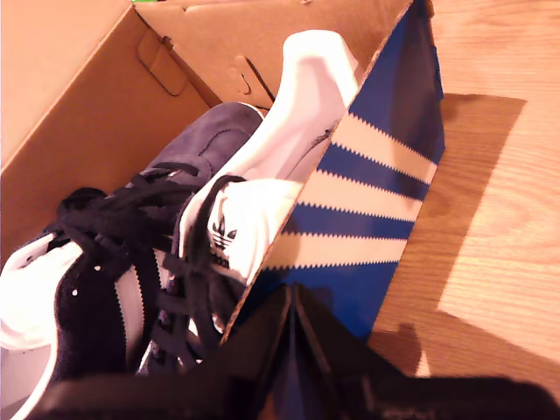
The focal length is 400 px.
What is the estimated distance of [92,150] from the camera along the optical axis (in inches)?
9.84

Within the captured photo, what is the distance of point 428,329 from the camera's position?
0.670ft

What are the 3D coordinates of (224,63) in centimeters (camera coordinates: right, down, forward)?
(-4.1, -9.9, 26.9)

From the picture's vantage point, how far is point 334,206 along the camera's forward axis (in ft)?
0.485

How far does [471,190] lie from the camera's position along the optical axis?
0.757 feet

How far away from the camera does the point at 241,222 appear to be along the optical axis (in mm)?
152

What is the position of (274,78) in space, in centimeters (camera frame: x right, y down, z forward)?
(-0.7, -8.6, 26.1)

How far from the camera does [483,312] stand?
19.8 cm

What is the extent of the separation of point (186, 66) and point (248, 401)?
26.9 cm

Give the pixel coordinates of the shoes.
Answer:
(114, 289)

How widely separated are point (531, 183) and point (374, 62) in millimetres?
134

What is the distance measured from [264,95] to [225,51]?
4.3 cm

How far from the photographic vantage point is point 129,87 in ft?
0.864

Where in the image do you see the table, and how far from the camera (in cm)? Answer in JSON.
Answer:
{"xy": [490, 219], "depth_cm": 21.8}

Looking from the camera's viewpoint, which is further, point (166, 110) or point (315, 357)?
point (166, 110)

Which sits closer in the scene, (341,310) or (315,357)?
(315,357)

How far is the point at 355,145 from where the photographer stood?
0.487ft

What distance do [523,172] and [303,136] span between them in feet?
0.420

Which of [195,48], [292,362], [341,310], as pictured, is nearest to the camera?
[292,362]
